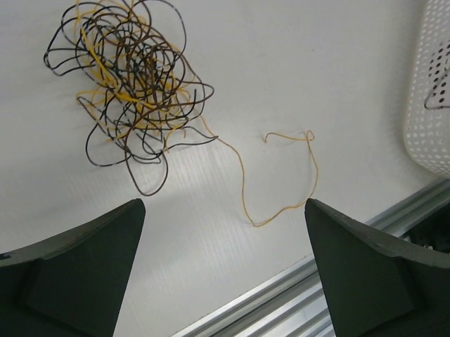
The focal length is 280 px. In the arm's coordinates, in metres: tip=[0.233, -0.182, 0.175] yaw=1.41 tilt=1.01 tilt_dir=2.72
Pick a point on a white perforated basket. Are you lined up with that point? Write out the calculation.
White perforated basket: at (427, 121)
Spot straight below the gripper: (160, 202)
Error right in the image ≈ 0.365 m
Error up in the image ≈ 0.112 m
Image right, in the arm's axes = (cos(yaw), sin(yaw)) = (cos(1.41), sin(1.41)) = (0.160, 0.987)
Image up, in the arm's axes = (-sin(yaw), cos(yaw)) = (-0.987, 0.160)
Move = error right · image right + error up · image up = 0.365 · (0.160, 0.987) + 0.112 · (-0.987, 0.160) = (-0.052, 0.378) m
Goal = tip + move = (0.233, -0.182) + (-0.052, 0.378) = (0.181, 0.196) m
Length of the move = √((-0.052)² + 0.378²) = 0.382 m
Lined up (within 0.02 m)? 0.382 ≥ 0.02, so no
